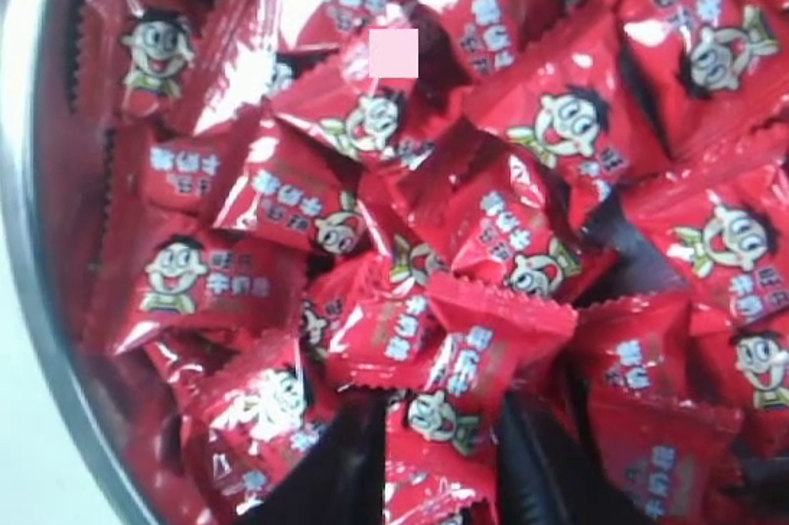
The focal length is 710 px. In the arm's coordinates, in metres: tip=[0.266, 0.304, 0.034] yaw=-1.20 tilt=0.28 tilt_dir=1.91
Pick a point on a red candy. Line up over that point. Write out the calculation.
Red candy: pixel (729, 225)
Going straight down, the gripper lands at: (463, 400)
Gap right in the image ≈ 0.043 m
Gap up in the image ≈ 0.034 m
Image right, in the arm's axes = (cos(yaw), sin(yaw)) = (cos(-1.20), sin(-1.20)) = (0.362, -0.932)
Image up, in the arm's axes = (-sin(yaw), cos(yaw)) = (0.932, 0.362)
Move = gap right × image right + gap up × image up = 0.043 × (0.362, -0.932) + 0.034 × (0.932, 0.362) = (0.047, -0.028) m
Goal = tip + move = (0.266, 0.304) + (0.047, -0.028) = (0.313, 0.276) m
Length of the move = √(0.047² + (-0.028)²) = 0.055 m
Already lined up (within 0.02 m)? 0.055 ≥ 0.02, so no
